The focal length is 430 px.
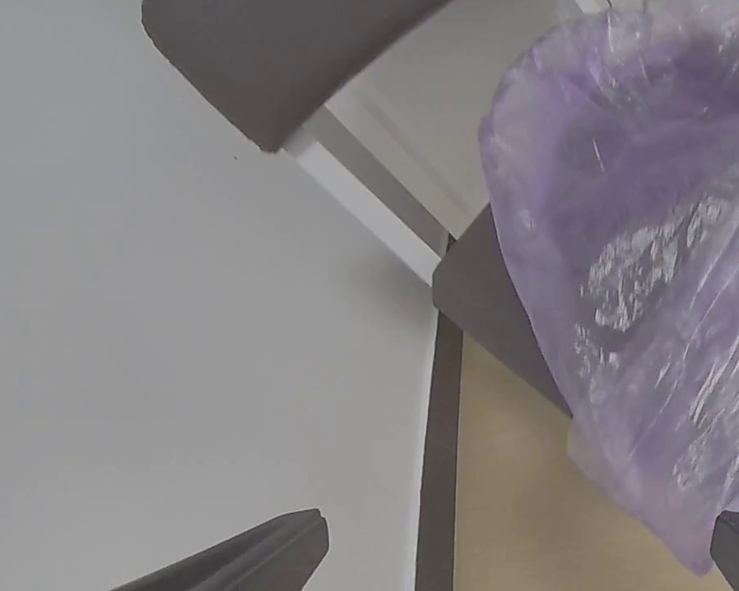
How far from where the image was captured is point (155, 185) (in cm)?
60.8

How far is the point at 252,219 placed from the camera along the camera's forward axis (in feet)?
2.404

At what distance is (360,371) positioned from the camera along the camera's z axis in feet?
2.493

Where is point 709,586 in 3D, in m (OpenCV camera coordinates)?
(0.387, 0.371, 0.341)

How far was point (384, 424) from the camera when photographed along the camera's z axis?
2.433ft

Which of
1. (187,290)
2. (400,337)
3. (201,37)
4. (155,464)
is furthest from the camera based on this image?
(400,337)

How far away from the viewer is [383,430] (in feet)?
2.404

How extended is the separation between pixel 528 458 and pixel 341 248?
531 mm

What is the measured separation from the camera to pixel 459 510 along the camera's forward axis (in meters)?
0.741

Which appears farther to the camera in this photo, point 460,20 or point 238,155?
point 238,155

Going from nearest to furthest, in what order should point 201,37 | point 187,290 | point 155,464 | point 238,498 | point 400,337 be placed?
point 201,37, point 155,464, point 238,498, point 187,290, point 400,337

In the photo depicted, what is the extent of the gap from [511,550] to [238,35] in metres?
0.755

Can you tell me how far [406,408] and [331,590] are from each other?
35.1cm

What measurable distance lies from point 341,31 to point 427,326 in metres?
0.704

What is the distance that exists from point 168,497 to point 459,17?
2.145 ft

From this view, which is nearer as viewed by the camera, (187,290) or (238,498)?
(238,498)

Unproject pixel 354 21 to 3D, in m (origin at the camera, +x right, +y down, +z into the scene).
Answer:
(-0.024, -0.215, 0.316)

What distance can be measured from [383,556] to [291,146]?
583mm

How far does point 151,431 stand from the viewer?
1.573ft

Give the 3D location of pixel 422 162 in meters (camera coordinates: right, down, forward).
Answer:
(0.074, -0.203, 0.641)

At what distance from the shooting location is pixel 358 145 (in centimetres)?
64.0

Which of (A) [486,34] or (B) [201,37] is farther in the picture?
(A) [486,34]

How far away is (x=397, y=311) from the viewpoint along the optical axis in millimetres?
898
